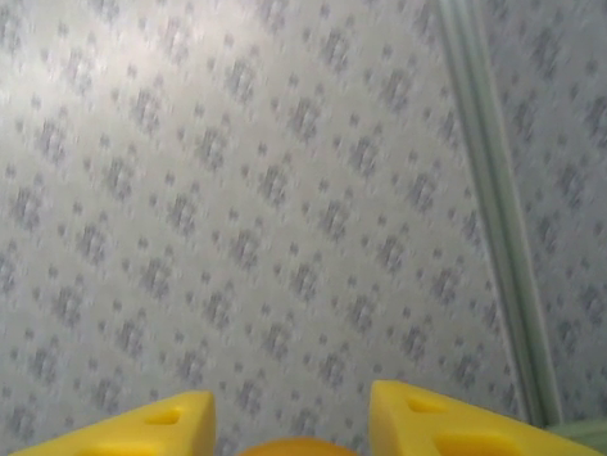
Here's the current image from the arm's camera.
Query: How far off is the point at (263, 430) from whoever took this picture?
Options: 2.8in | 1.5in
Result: 2.8in
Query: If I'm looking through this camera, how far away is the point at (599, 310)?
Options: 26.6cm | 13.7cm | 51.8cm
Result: 51.8cm
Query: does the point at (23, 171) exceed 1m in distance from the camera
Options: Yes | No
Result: No
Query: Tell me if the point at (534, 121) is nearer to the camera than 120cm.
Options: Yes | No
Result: Yes
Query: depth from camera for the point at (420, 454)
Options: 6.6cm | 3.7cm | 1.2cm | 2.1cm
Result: 6.6cm
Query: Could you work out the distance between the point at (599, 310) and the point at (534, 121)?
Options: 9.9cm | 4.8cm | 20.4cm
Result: 20.4cm
